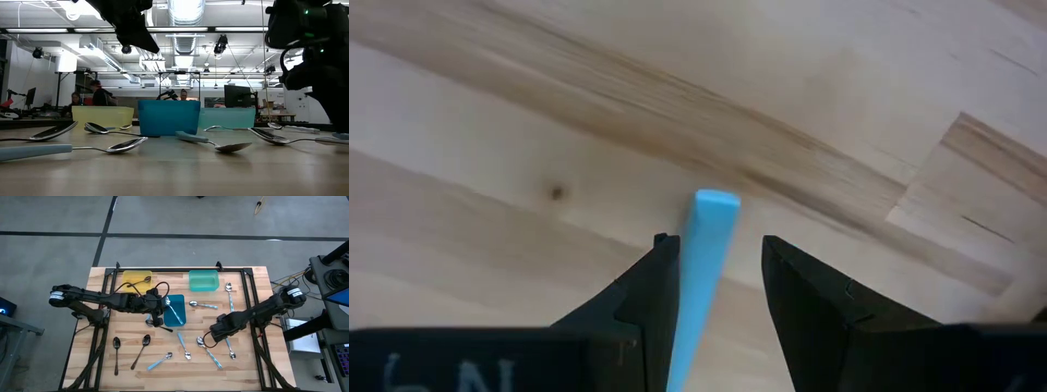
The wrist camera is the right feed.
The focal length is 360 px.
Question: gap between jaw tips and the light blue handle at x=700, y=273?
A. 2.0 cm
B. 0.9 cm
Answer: A.

